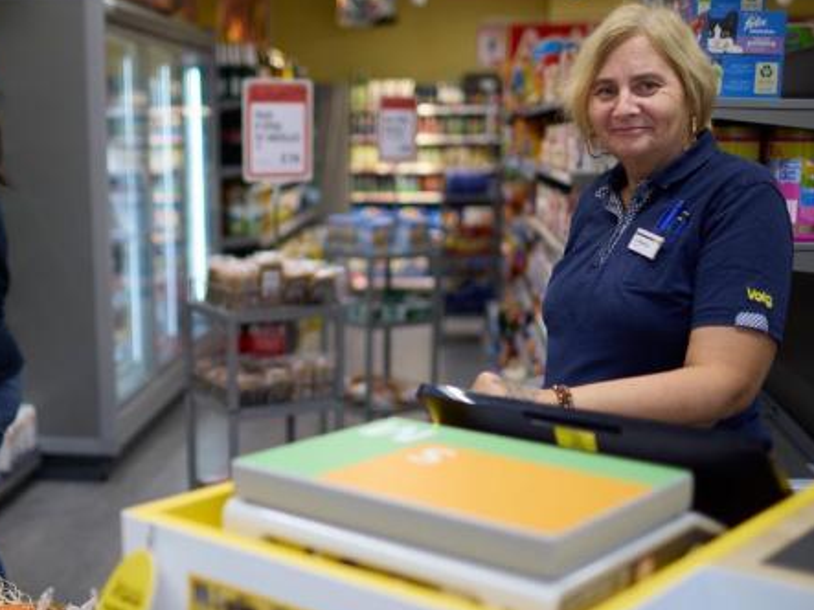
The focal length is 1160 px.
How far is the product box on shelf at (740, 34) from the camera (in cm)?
300.4
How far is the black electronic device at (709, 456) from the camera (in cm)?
120.1
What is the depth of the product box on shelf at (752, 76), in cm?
299.6
